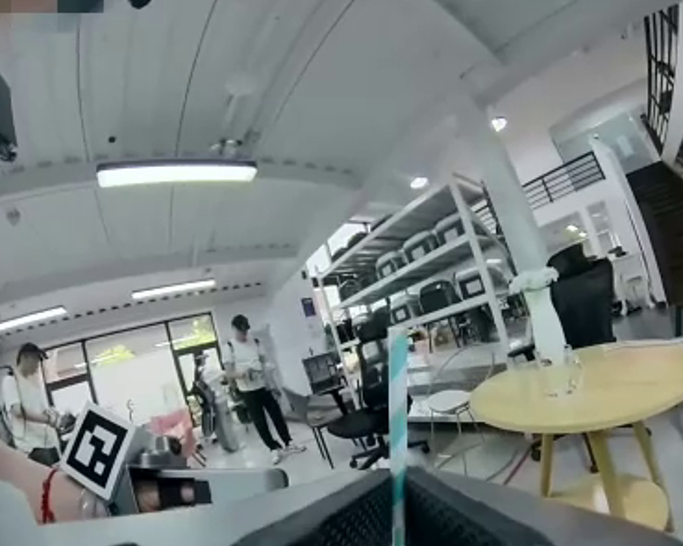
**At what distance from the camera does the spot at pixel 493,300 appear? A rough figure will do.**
1.6 metres.

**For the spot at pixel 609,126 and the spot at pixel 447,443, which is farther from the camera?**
The spot at pixel 609,126.

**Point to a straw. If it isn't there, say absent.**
398,491

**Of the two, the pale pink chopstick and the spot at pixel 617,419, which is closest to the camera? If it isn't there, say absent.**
absent

